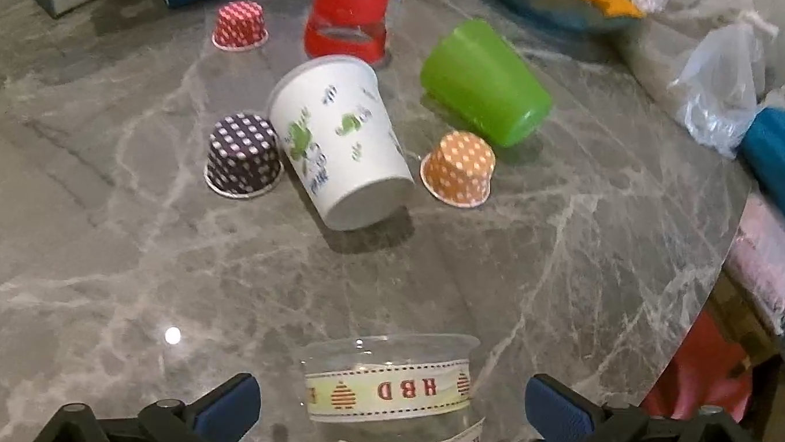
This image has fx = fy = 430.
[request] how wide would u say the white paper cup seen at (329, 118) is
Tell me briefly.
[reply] 2.3 inches
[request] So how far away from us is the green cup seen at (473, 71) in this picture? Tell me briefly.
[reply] The depth is 10.7 inches.
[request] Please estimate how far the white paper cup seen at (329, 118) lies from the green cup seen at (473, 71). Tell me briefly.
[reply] About 5.0 inches.
